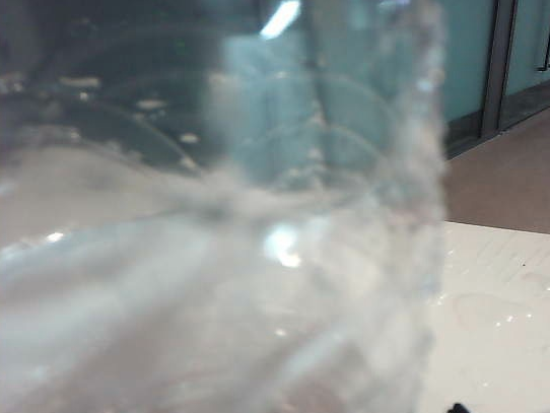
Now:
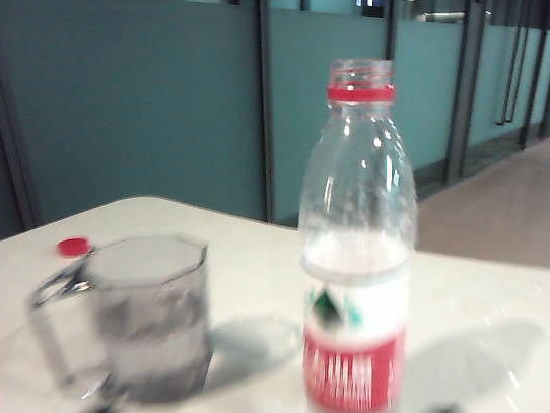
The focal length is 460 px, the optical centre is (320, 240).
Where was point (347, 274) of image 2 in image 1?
out of view
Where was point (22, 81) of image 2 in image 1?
out of view
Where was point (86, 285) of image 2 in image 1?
out of view
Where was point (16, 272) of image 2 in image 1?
out of view
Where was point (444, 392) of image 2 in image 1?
out of view
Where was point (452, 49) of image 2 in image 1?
out of view
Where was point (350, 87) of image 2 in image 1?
out of view
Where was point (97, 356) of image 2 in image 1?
out of view
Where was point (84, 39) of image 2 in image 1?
out of view
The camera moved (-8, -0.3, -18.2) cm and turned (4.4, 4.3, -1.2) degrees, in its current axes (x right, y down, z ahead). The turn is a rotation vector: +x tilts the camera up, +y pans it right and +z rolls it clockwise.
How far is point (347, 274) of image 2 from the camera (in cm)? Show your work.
In image 1: out of view, so can't triangulate
Estimated depth ≈ 22.6 cm
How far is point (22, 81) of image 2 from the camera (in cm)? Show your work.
In image 1: out of view, so can't triangulate
Estimated depth ≈ 124.4 cm
